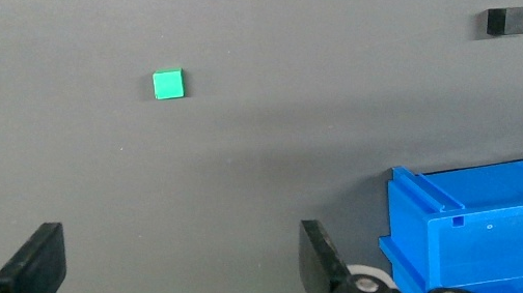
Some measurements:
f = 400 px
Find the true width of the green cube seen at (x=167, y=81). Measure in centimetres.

~4.1 centimetres

